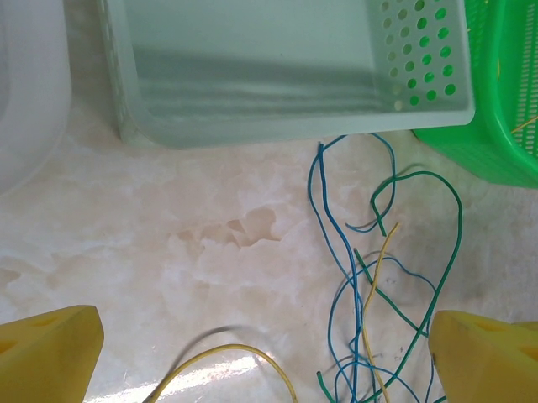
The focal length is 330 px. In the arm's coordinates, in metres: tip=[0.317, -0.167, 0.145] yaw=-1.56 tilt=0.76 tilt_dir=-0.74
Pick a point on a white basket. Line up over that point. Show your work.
White basket: pixel (208, 71)
Going straight down, the gripper lands at: (149, 272)
Gap right in the image ≈ 0.032 m
Gap up in the image ≈ 0.135 m
Image right, in the arm's axes = (cos(yaw), sin(yaw)) = (cos(-1.56), sin(-1.56)) = (0.011, -1.000)
Image up, in the arm's axes = (-sin(yaw), cos(yaw)) = (1.000, 0.011)
Move = gap right × image right + gap up × image up = 0.032 × (0.011, -1.000) + 0.135 × (1.000, 0.011) = (0.135, -0.031) m
Goal = tip + move = (0.317, -0.167) + (0.135, -0.031) = (0.452, -0.198) m
Distance to move = √(0.135² + (-0.031)²) = 0.139 m
Lined up before moving (within 0.02 m)? 0.139 ≥ 0.02, so no
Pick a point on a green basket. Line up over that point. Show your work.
Green basket: pixel (499, 153)
Going straight down, the gripper lands at: (149, 272)
Gap right in the image ≈ 0.245 m
Gap up in the image ≈ 0.089 m
Image right, in the arm's axes = (cos(yaw), sin(yaw)) = (cos(-1.56), sin(-1.56)) = (0.011, -1.000)
Image up, in the arm's axes = (-sin(yaw), cos(yaw)) = (1.000, 0.011)
Move = gap right × image right + gap up × image up = 0.245 × (0.011, -1.000) + 0.089 × (1.000, 0.011) = (0.092, -0.244) m
Goal = tip + move = (0.317, -0.167) + (0.092, -0.244) = (0.409, -0.411) m
Distance to move = √(0.092² + (-0.244)²) = 0.261 m
Lined up before moving (within 0.02 m)? 0.261 ≥ 0.02, so no
